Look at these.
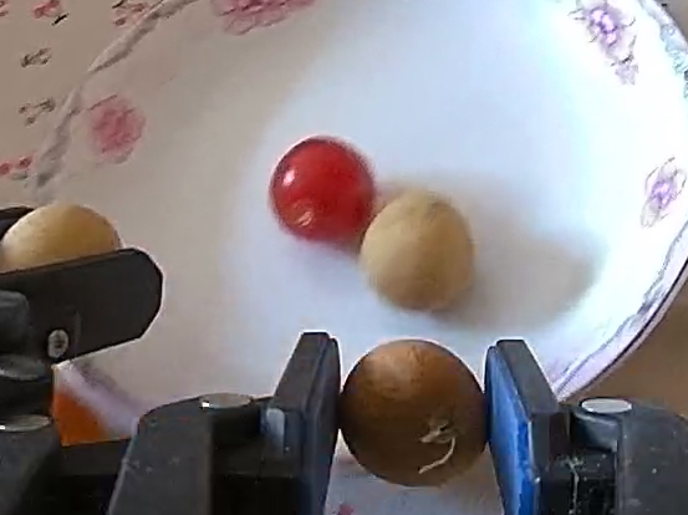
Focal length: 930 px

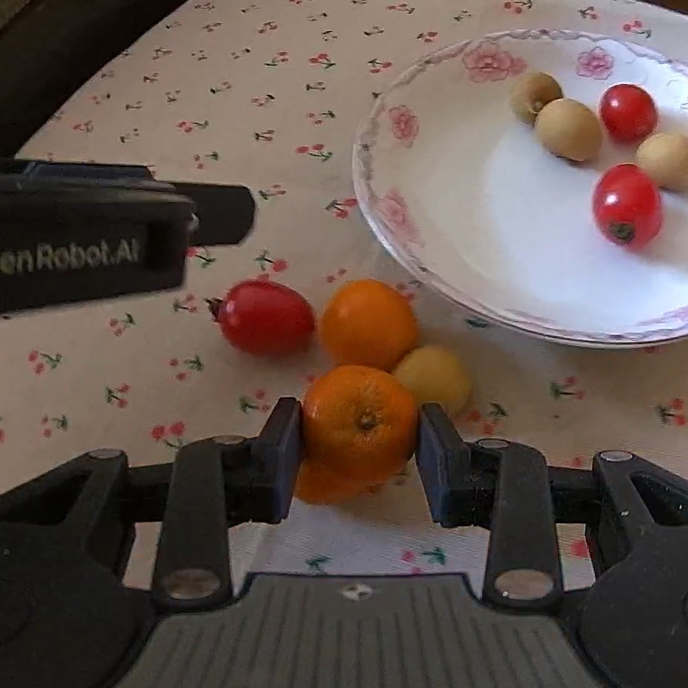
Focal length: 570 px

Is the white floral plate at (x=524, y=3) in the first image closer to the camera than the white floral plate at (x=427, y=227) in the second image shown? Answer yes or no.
no

